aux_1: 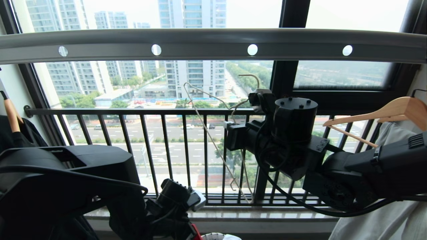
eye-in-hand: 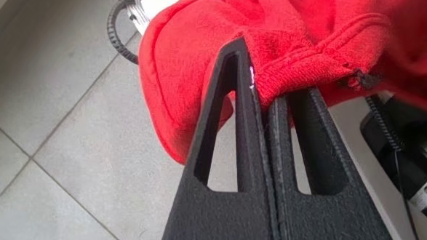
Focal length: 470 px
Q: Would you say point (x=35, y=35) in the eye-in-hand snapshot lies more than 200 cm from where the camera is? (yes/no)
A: No
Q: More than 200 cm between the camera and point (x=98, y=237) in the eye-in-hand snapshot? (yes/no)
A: No
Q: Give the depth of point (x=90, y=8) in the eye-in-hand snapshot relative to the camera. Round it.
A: 107 cm.
